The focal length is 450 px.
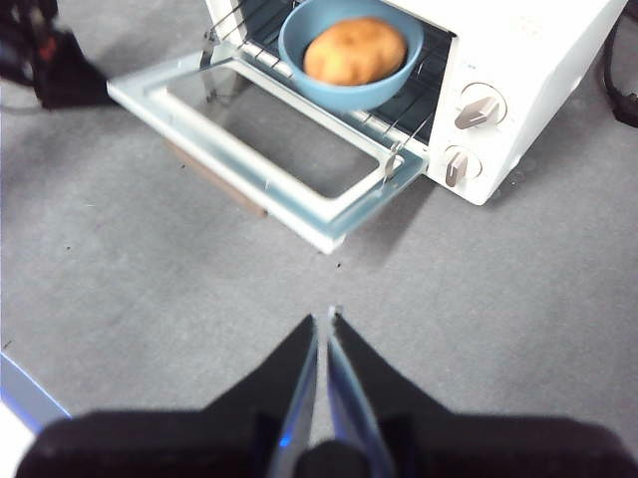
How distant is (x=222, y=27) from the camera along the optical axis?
523 mm

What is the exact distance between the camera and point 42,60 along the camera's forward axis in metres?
0.464

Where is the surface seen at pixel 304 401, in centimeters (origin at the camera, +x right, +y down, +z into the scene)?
(-0.5, 3.5, 9.7)

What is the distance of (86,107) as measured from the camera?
524mm

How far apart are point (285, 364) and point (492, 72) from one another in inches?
11.25

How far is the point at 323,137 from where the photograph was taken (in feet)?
1.722

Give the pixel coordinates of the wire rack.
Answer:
[395, 125]

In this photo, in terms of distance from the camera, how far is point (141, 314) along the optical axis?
0.444 meters

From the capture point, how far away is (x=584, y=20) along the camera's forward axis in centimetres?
30.4

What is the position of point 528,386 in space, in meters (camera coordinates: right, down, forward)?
(0.177, 0.131, 0.397)

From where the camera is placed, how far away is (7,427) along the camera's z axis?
1.342 ft

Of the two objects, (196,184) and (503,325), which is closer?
(503,325)

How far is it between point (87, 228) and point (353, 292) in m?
0.296

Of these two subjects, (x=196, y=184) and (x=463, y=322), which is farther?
(x=196, y=184)

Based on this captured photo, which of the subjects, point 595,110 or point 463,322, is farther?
point 595,110

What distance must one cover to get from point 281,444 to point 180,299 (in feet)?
1.313

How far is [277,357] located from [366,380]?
2.2 centimetres

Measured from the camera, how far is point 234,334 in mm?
431
